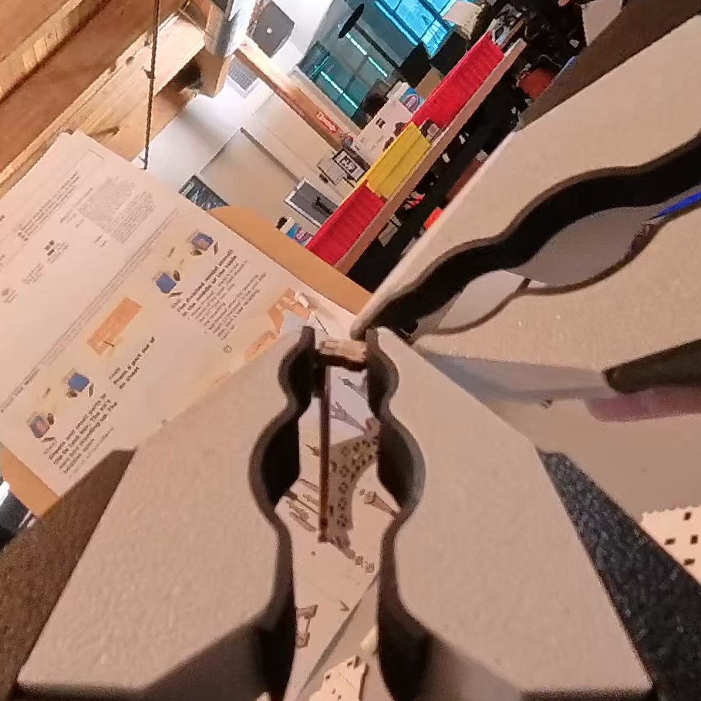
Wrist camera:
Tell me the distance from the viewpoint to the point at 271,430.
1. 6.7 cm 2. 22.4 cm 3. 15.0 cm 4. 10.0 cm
4
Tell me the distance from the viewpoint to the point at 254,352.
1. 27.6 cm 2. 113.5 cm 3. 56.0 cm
3
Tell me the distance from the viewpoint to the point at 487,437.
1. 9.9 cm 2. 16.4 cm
1
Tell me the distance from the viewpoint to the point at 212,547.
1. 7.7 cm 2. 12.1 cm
1
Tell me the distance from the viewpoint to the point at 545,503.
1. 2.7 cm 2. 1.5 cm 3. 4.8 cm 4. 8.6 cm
4
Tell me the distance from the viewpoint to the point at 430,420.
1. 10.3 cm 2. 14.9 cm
1
